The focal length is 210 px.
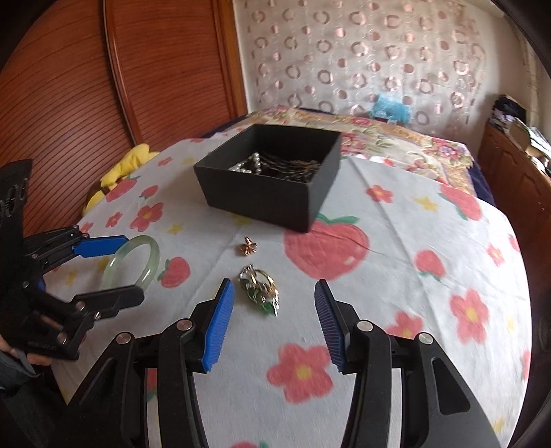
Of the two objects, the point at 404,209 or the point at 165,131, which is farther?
the point at 165,131

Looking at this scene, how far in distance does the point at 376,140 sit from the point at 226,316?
3.773 feet

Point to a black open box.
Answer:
(272,176)

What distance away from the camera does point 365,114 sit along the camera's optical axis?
5.405 feet

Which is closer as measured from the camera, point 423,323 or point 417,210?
point 423,323

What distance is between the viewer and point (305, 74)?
1.596 m

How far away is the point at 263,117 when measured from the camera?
1181 mm

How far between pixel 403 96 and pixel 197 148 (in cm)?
192.5

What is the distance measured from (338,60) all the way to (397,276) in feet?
6.672

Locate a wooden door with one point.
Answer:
[138, 69]

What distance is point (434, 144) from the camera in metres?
0.895

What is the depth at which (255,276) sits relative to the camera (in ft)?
0.555

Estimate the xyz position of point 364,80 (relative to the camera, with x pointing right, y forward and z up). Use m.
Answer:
(0.805, 1.410, 1.362)

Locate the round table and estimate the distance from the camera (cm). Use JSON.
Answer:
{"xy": [430, 248], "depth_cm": 16.9}

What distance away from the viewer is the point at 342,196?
23.3 cm

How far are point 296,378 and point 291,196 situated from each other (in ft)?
0.455

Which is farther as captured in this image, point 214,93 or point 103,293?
point 214,93

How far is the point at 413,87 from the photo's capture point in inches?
48.11

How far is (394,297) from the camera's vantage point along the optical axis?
14.4 centimetres

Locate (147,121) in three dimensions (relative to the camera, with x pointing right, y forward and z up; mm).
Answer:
(-575, 735, 502)
